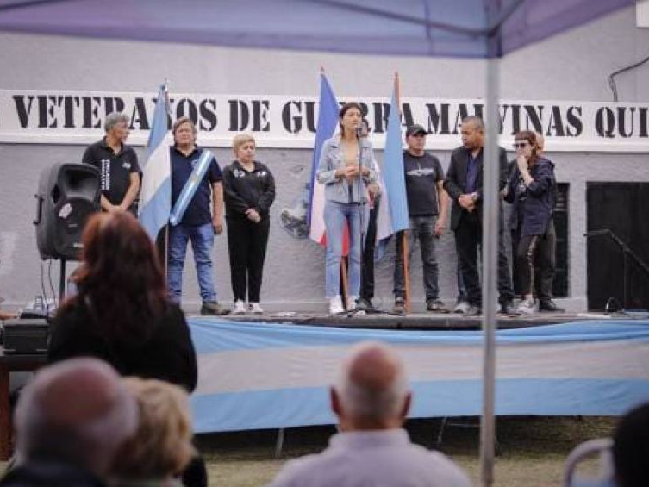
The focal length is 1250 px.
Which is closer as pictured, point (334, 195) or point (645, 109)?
point (334, 195)

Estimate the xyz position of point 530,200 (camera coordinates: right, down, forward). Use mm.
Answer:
(2029, -425, 12267)

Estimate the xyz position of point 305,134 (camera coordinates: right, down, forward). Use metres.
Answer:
(-0.21, -1.20, 13.69)

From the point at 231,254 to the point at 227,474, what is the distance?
9.96 feet

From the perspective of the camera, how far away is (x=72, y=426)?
8.59 feet

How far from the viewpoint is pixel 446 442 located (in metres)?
11.0

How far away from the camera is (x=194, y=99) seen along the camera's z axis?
13520 mm

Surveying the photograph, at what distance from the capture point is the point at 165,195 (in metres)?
11.6

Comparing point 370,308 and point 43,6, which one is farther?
point 370,308

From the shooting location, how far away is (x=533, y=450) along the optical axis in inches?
426

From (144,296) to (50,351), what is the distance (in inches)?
16.2

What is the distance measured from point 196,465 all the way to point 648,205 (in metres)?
10.6

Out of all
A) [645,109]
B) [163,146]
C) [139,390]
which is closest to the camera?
[139,390]

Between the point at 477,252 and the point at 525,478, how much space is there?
3.12 meters

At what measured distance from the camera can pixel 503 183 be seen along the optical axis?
12.3m

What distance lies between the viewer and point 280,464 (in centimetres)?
999

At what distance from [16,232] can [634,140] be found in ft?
23.1

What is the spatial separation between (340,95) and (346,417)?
10.7 m

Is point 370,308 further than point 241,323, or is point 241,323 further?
point 370,308

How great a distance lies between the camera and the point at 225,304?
44.0 feet

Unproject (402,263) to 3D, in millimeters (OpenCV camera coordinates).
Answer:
(808, 206, 12966)

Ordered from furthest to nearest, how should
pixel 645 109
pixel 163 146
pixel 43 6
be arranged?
pixel 645 109 → pixel 163 146 → pixel 43 6

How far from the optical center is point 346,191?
1190 centimetres
